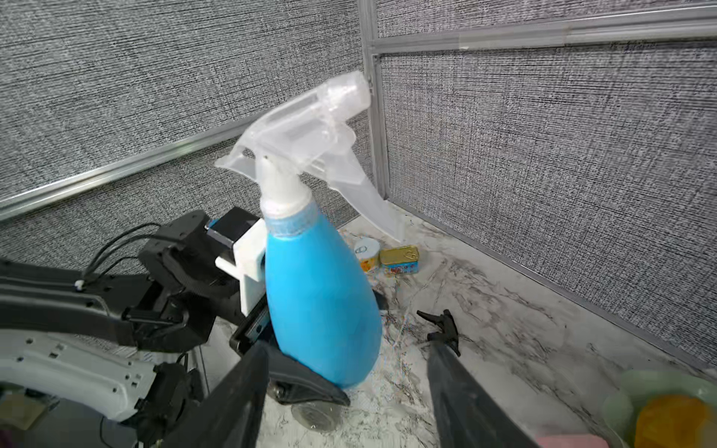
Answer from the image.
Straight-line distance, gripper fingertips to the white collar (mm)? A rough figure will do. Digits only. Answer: 85
